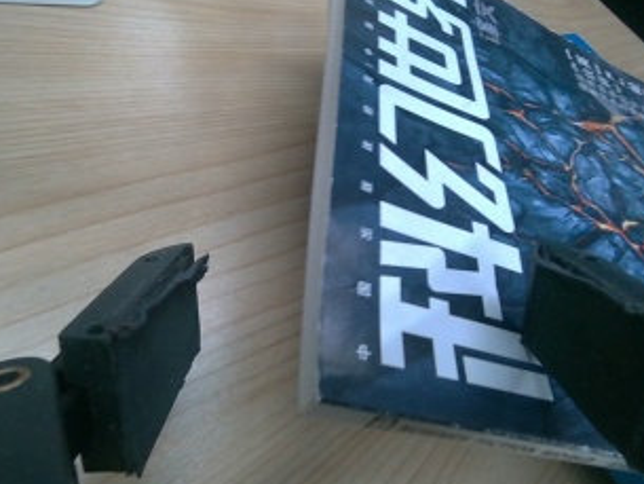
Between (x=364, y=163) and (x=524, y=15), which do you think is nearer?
(x=364, y=163)

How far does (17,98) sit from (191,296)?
10.5 cm

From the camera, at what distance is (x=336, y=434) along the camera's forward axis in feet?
0.420

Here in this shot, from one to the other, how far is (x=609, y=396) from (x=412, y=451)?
7.6 cm

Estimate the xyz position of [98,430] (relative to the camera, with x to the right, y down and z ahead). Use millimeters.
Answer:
(-31, 26, 62)

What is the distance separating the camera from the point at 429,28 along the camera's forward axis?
0.161 meters

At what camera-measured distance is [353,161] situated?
0.096m

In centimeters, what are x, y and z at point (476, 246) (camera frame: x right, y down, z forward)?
(3.2, 0.1, 9.7)

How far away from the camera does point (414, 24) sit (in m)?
0.158

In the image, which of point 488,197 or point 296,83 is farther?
point 296,83

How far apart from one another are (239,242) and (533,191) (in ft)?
0.288

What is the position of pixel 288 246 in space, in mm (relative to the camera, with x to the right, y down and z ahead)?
(-11, 1, 155)

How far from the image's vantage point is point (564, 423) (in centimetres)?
8.2

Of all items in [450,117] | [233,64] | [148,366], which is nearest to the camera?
[148,366]

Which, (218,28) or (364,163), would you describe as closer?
(364,163)

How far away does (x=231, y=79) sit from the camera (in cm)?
18.6

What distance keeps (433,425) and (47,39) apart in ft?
0.573

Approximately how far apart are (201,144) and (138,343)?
0.109 m

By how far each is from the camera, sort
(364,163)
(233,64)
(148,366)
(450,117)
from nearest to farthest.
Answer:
(148,366) < (364,163) < (450,117) < (233,64)

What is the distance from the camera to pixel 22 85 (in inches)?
5.67

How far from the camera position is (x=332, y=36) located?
130mm

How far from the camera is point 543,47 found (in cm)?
19.7
